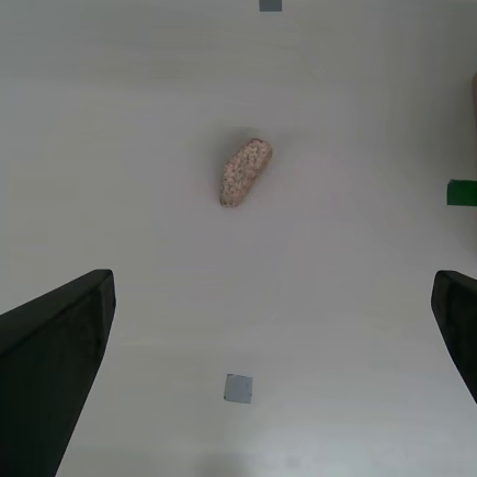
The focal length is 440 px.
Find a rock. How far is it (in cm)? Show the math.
Location: (245, 170)
Edges: (220, 202), (263, 140)
Span in the image = √((263 − 220)² + (202 − 140)²) = 75 px
Physical span ≈ 6.6 cm
Distance = focal length × physical span / span in the image = 440 × 6.6 / 75 = 38.7 cm
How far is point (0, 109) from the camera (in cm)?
41.9
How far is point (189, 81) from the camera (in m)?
0.421
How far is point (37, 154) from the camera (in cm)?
41.5
